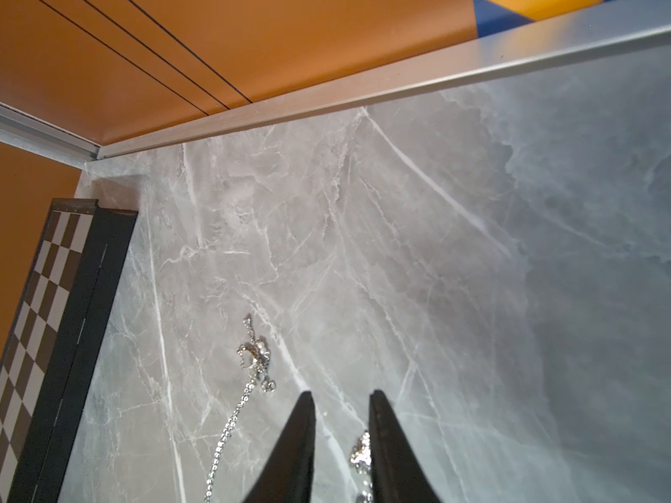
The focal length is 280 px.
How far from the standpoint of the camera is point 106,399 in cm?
27.3

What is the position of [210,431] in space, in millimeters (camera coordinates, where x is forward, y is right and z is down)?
(191, -83, 111)

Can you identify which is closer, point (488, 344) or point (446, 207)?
point (488, 344)

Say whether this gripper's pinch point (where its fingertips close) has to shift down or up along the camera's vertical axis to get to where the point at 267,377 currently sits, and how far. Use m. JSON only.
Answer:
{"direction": "down", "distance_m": 0.023}

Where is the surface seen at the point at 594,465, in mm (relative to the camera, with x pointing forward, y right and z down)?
(93, 86, 66)

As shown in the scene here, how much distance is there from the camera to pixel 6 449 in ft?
0.918

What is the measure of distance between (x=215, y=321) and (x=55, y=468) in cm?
24.4

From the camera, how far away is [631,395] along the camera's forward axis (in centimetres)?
9.1

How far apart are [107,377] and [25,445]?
7.6 cm

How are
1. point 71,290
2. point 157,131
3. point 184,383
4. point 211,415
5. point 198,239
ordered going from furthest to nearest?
point 157,131, point 71,290, point 198,239, point 184,383, point 211,415

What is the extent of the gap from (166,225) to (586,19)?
0.327 metres

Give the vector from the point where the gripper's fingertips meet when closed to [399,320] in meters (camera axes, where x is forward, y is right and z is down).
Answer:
(0.041, 0.029, -0.017)

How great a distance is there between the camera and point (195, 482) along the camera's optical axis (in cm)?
19.0

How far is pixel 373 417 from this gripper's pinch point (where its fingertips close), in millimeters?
13

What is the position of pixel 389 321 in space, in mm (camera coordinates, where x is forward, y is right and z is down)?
(140, 27, 32)

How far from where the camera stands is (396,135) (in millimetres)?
159

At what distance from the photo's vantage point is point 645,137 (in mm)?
101

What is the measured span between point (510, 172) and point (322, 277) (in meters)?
0.107

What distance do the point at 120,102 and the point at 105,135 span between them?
0.159 m

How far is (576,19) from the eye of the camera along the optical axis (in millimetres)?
130

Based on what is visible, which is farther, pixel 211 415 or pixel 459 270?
pixel 211 415

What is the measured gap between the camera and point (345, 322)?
0.501 feet

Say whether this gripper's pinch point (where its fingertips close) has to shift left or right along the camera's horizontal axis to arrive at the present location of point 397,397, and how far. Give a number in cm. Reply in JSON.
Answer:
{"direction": "right", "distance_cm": 2.6}

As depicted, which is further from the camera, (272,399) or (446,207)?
(272,399)

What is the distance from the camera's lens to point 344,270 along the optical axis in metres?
0.160

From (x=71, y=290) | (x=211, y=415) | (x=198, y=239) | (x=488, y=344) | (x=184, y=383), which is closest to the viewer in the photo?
(x=488, y=344)
